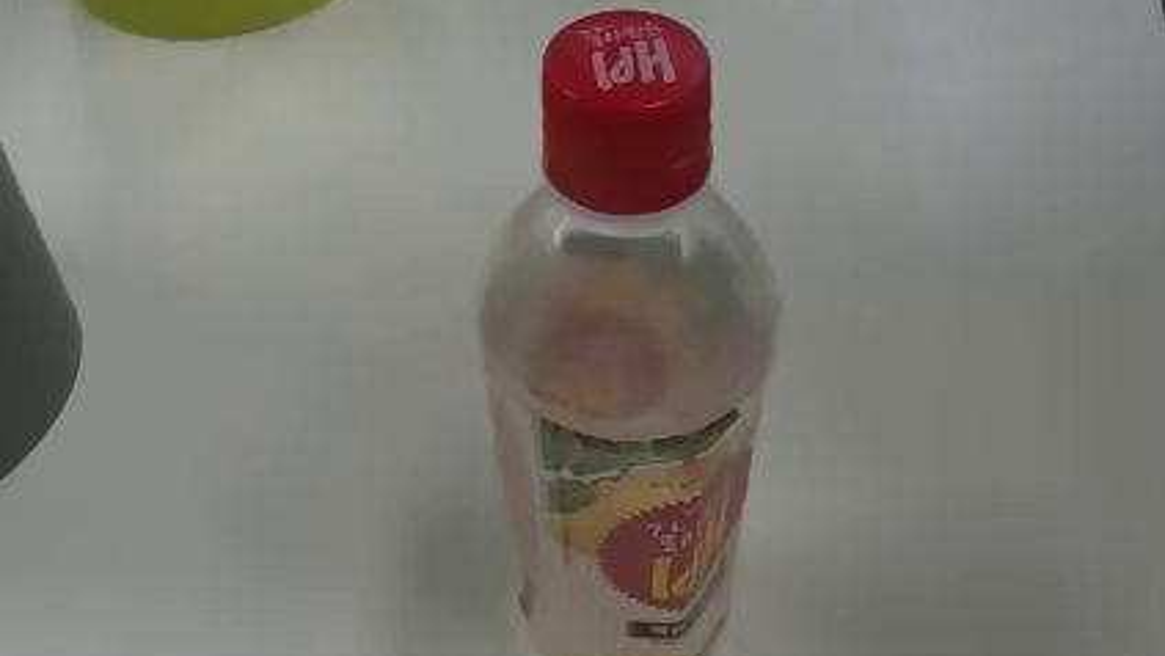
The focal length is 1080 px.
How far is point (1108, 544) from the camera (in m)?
0.381
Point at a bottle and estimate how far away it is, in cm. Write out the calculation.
Location: (626, 340)
Opposite edges: (483, 330), (763, 378)
Size in pixels = sqrt((763 - 483)**2 + (378 - 330)**2) = 284 px
Real size ~ 6.0 cm
Depth = focal length * real size / size in pixels = 1080 * 6.0 / 284 = 22.8 cm
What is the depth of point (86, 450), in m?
0.396
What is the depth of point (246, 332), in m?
0.429
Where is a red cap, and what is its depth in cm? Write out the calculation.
Location: (618, 111)
Opposite edges: (626, 12), (626, 213)
Size in pixels = 213 - 12 = 201 px
Real size ~ 3.6 cm
Depth = focal length * real size / size in pixels = 1080 * 3.6 / 201 = 19.3 cm
